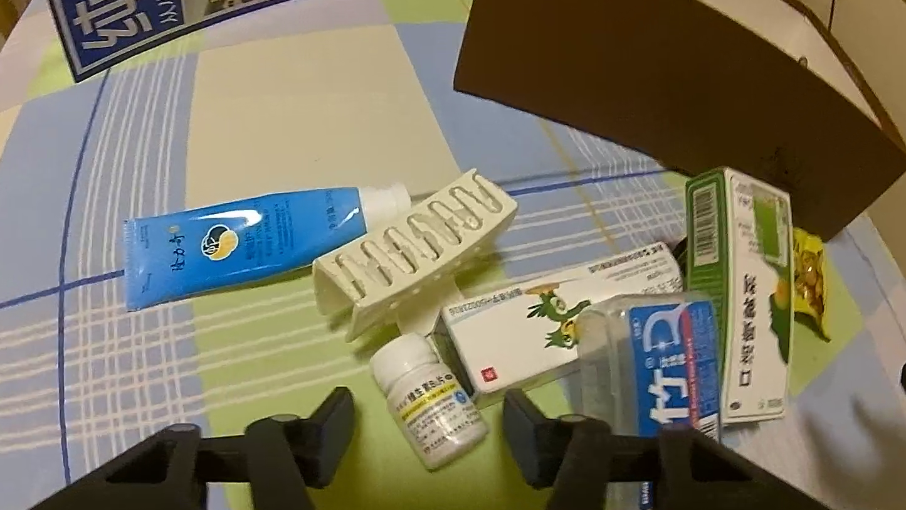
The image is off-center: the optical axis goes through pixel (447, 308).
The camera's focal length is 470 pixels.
[request] Please state where the small white pill bottle is relative to the camera as three numbers (x, y, z) in cm, using axes x right, y down, z forward.
[reply] 0.1, 4.4, 16.1
[request] Where would the blue tube be in the camera's coordinate system (x right, y down, z forward)? Give x, y, z in cm.
[reply] -11.8, -1.3, 19.6
